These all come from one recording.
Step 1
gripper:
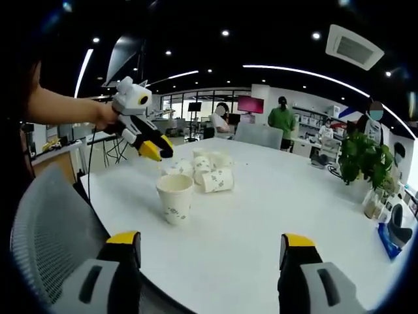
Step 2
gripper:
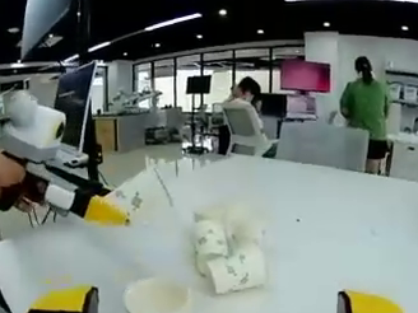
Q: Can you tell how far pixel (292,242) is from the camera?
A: Approx. 20.9 inches.
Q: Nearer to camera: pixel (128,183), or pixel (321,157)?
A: Pixel (128,183).
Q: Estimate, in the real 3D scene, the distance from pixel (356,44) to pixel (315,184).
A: Approx. 189.4 inches.
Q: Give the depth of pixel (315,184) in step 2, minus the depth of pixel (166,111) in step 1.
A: -149.0 inches.
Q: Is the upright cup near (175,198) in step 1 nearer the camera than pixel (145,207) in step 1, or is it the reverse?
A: The upright cup near (175,198) in step 1.
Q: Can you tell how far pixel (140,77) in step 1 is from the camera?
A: Approx. 23.1 inches.
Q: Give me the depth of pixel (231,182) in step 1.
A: Approx. 15.0 inches.
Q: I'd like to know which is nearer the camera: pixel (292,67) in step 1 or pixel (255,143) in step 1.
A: Pixel (255,143) in step 1.
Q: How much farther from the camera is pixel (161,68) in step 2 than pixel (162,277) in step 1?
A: 219.2 inches.
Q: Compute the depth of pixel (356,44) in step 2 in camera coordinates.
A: Approx. 170.1 inches.
